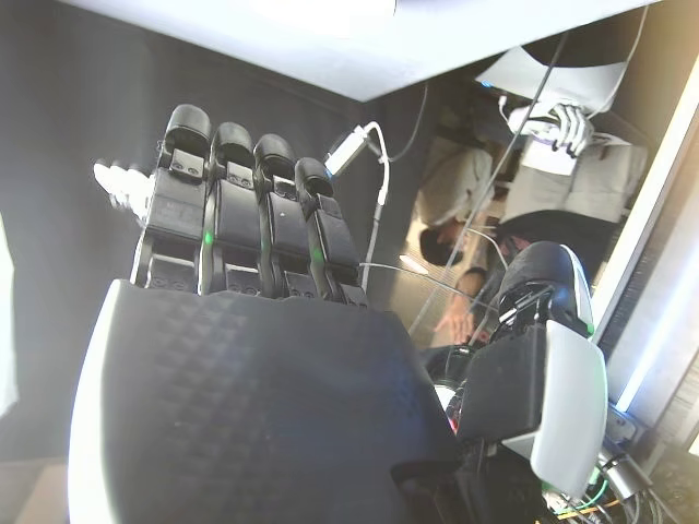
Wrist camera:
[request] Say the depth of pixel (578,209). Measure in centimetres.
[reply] Around 130.3 centimetres.
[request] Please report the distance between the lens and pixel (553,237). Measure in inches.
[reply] Around 53.9 inches.
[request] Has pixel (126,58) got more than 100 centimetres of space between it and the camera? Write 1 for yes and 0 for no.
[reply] 0
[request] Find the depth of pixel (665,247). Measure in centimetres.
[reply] Around 39.5 centimetres.
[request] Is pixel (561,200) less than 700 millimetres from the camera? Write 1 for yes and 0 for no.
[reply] 0
